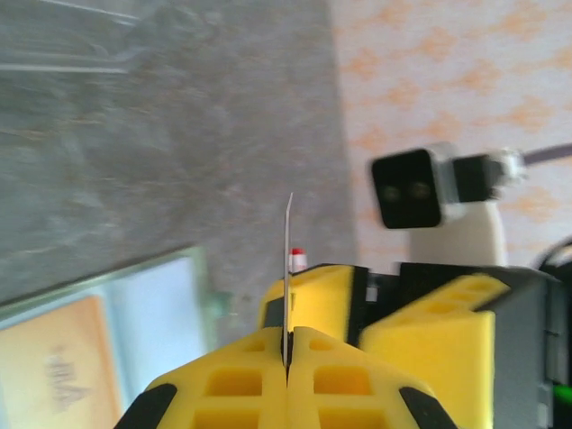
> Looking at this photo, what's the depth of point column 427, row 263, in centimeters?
18.6 centimeters
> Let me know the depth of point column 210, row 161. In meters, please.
0.298 meters
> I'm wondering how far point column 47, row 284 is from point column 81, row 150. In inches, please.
3.0 inches
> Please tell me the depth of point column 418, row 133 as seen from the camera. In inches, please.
24.2 inches
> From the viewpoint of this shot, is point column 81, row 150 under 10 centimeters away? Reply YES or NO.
NO
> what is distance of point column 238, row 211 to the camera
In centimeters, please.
32.9 centimeters
